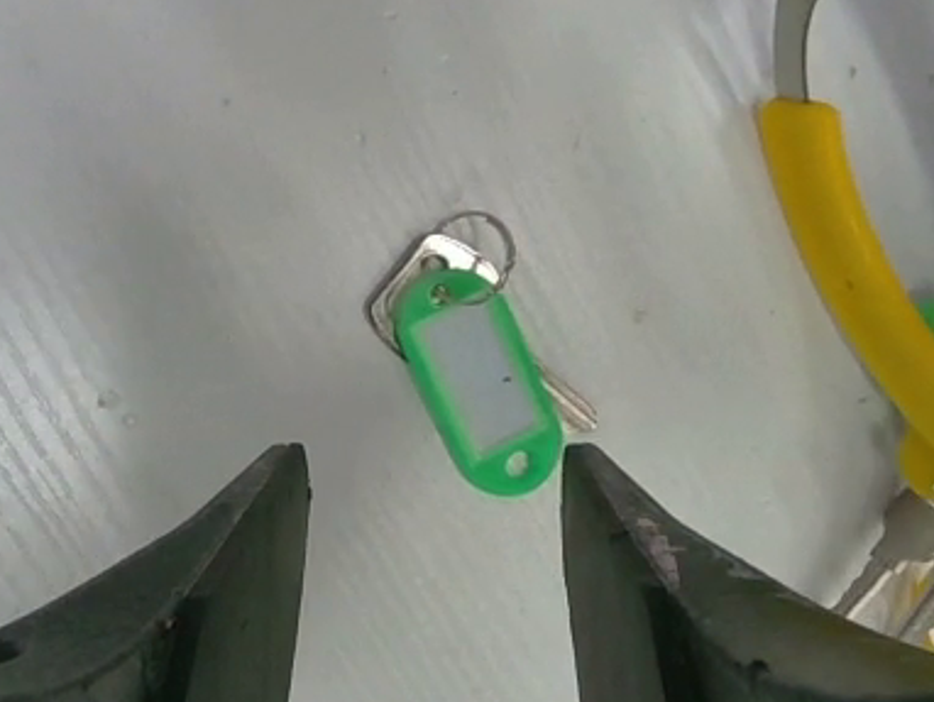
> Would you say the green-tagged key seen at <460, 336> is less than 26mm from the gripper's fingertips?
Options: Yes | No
No
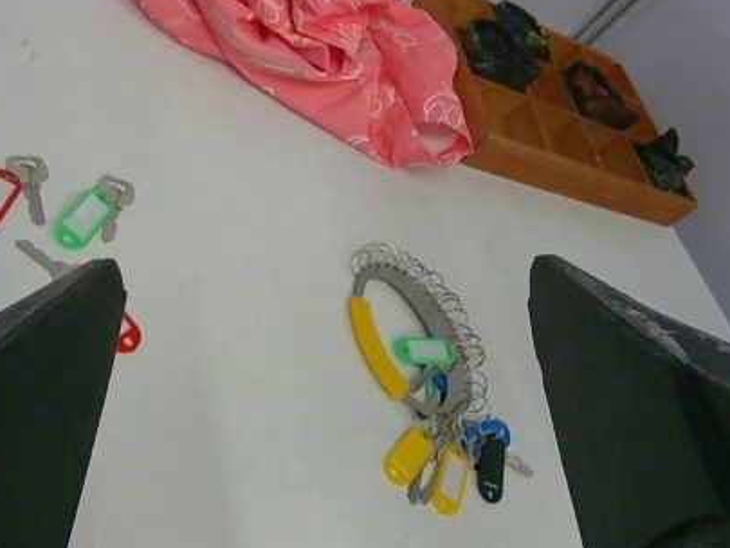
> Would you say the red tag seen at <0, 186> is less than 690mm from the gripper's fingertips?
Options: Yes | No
Yes
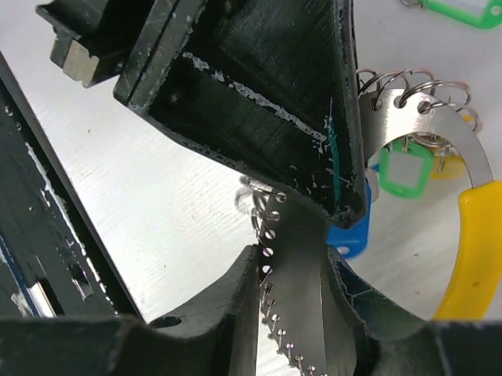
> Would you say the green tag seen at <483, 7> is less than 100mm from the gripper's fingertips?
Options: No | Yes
No
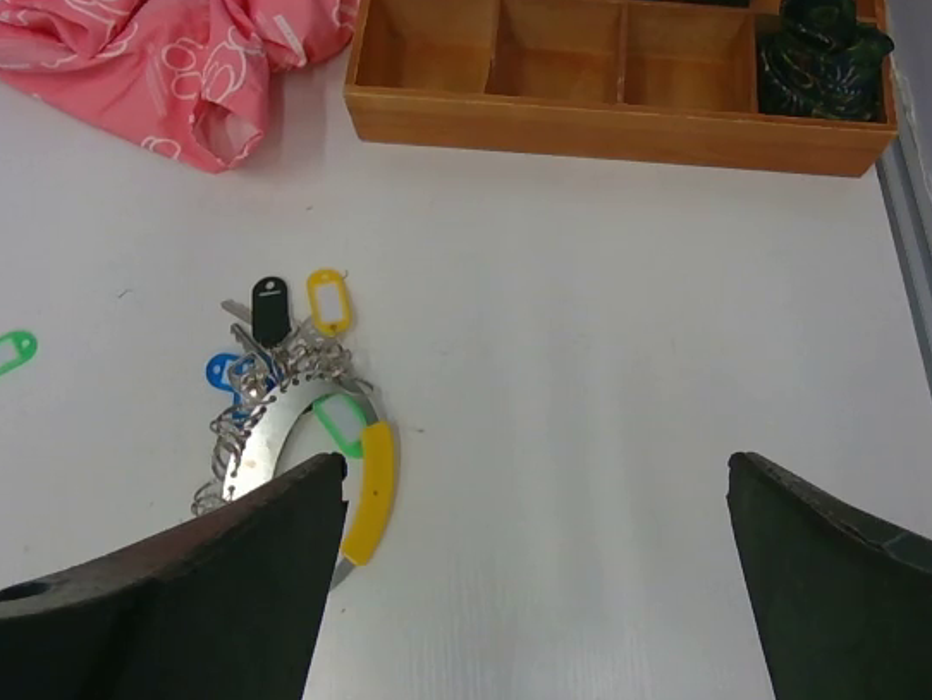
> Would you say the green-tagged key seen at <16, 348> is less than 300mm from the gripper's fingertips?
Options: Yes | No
No
